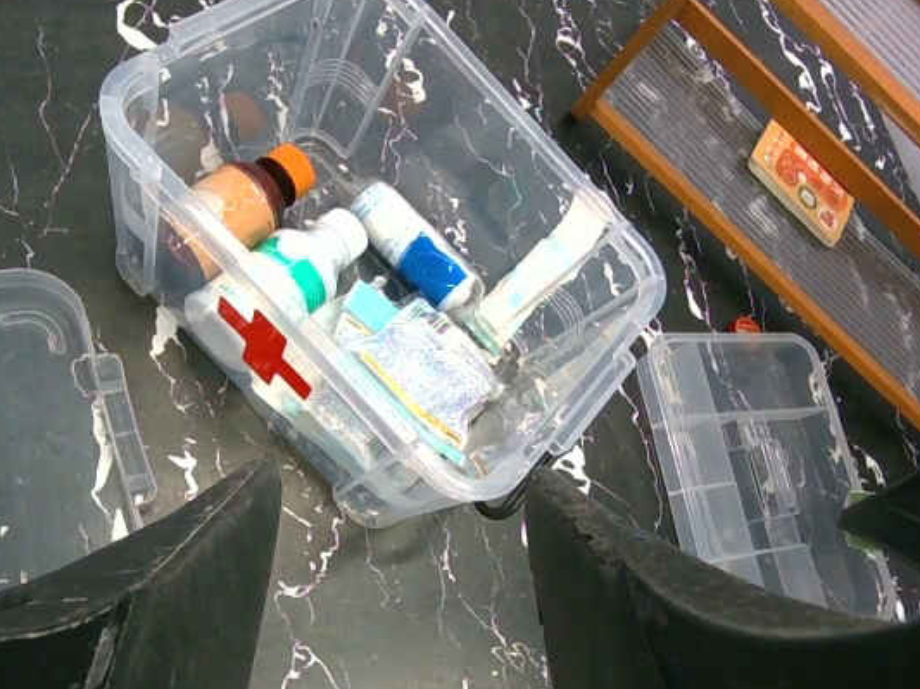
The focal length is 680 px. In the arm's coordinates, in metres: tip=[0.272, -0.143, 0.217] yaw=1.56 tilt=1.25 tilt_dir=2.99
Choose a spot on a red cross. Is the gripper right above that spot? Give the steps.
Red cross: at (264, 354)
Spot straight below the gripper: (242, 568)
Gap right in the picture ≈ -0.008 m (as if seen from straight overhead; perspective puts the point's pixel right of the landing spot)
Gap up in the picture ≈ 0.086 m
Picture right, in the arm's axes = (cos(yaw), sin(yaw)) = (cos(1.56), sin(1.56)) = (0.011, 1.000)
Picture up, in the arm's axes = (-sin(yaw), cos(yaw)) = (-1.000, 0.011)
Move = gap right × picture right + gap up × picture up = -0.008 × (0.011, 1.000) + 0.086 × (-1.000, 0.011) = (-0.086, -0.007) m
Goal = tip + move = (0.272, -0.143) + (-0.086, -0.007) = (0.186, -0.150) m
Distance to move = √((-0.086)² + (-0.007)²) = 0.086 m
Lined up (within 0.02 m)? 0.086 ≥ 0.02, so no
